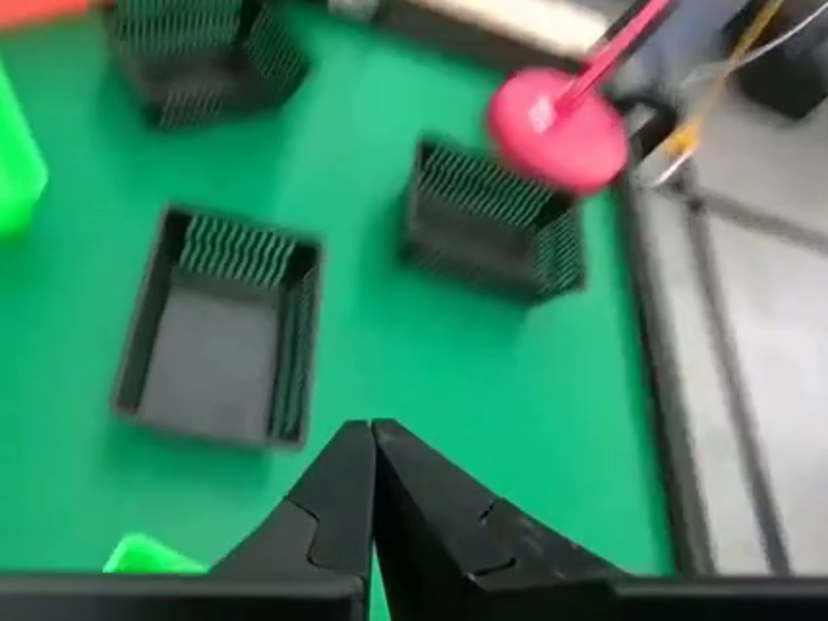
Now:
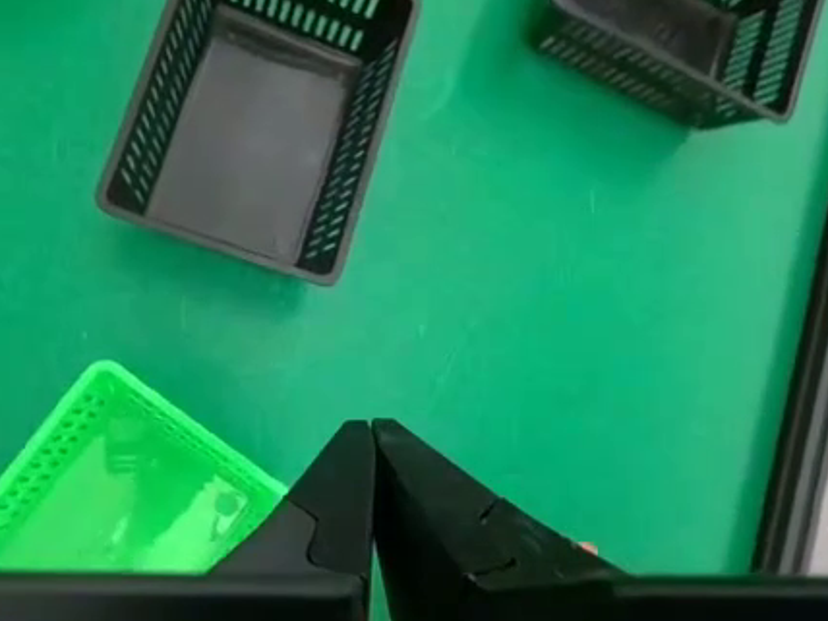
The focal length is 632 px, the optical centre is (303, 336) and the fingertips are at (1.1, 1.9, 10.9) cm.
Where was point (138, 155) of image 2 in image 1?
[133, 374]
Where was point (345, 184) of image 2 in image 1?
[296, 373]
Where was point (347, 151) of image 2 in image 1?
[289, 352]
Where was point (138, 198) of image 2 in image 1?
[132, 407]
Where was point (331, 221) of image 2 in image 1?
[291, 401]
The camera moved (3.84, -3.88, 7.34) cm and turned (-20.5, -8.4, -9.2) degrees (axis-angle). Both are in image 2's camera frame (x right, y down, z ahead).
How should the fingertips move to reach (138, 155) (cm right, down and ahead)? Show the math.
Same point in image 1: (133, 374)
Lens distortion: small
Corrected for the turn = (133, 374) rotated by (20.5, 8.4, 9.2) degrees = (239, 123)
Parallax in x = 239 - 138 = 101 px
Pixels from centre = 239 - 303 = -64 px
Depth = (focal length * move right - pixels from centre * move ahead) / parallax = (632 * 3.84 - (-64) * 7.34) / 101 = (2426.88 - (-469.76)) / 101 = 2896.64 / 101 = 28.7 cm
Right of the camera = (x - centre x) * depth / focal length = (138 - 303) * 28.7 / 632 = -7.5 cm
Down from the camera = (y - centre y) * depth / focal length = (155 - 336) * 28.7 / 632 = -8.2 cm
Offset = (right, down, depth) - fingertips = (-7.5, -8.2, 28.7) - (1.1, 1.9, 10.9) = (-8.6, -10.1, 17.8) cm
Between the fingers? no
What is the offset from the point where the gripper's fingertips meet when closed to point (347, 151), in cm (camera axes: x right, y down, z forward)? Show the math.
Same point in image 1: (289, 352)
Lens distortion: small
Corrected for the turn = (289, 352) rotated by (20.5, 8.4, 9.2) degrees = (401, 123)
Parallax in x = 401 - 347 = 54 px
Pixels from centre = 401 - 303 = 98 px
Depth = (focal length * move right - pixels from centre * move ahead) / parallax = (632 * 3.84 - 98 * 7.34) / 54 = (2426.88 - 719.32) / 54 = 1707.56 / 54 = 31.6 cm
Right of the camera = (x - centre x) * depth / focal length = (347 - 303) * 31.6 / 632 = 2.2 cm
Down from the camera = (y - centre y) * depth / focal length = (151 - 336) * 31.6 / 632 = -9.2 cm
Offset = (right, down, depth) - fingertips = (2.2, -9.2, 31.6) - (1.1, 1.9, 10.9) = (1.1, -11.1, 20.7) cm
Between the fingers? no
